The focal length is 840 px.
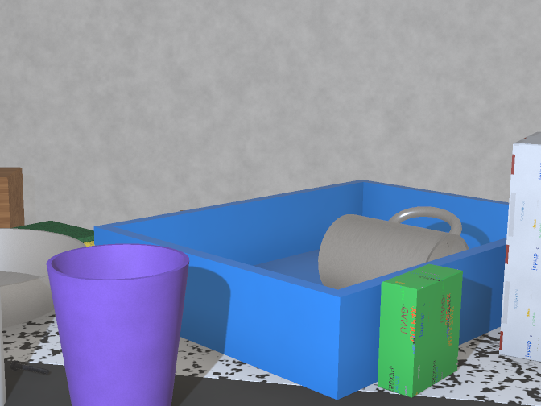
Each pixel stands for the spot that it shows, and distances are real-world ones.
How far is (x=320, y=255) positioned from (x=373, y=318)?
0.186m

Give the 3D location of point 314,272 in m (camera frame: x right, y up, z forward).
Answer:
(0.047, -0.075, 0.899)

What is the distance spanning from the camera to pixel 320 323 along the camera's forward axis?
591mm

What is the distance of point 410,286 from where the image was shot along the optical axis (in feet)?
1.922

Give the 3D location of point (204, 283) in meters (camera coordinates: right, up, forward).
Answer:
(-0.054, -0.066, 0.677)

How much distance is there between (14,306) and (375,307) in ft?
1.036

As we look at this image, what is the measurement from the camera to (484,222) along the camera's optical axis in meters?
0.931

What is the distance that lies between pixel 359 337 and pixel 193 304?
6.21 inches

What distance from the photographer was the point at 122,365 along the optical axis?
518mm

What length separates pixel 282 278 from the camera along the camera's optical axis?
2.032ft

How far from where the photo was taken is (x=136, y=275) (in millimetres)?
587

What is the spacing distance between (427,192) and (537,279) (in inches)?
13.13

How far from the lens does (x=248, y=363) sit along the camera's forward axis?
652mm

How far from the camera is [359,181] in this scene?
1.046m

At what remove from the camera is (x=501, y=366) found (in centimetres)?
65.5

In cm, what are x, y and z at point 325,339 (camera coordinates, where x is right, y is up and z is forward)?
(3.9, -9.6, 59.0)
